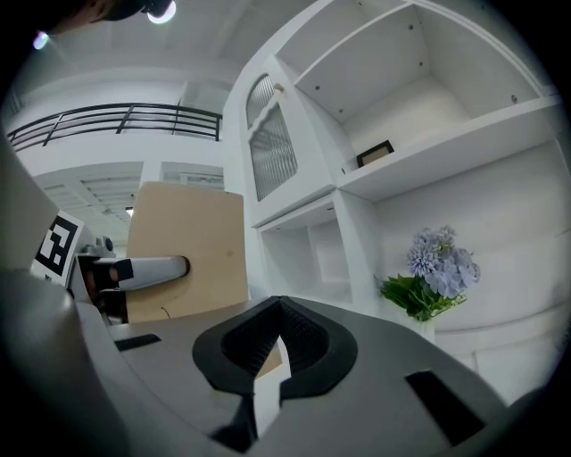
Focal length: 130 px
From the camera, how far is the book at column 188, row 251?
13.9 centimeters.

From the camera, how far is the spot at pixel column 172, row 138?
121.6 centimeters.

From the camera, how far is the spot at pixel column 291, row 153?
27.1 centimeters.

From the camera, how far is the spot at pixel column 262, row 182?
36.8 centimeters.

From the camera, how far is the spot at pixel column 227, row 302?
16.2 centimeters.

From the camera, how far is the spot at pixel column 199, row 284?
14.2 centimeters.

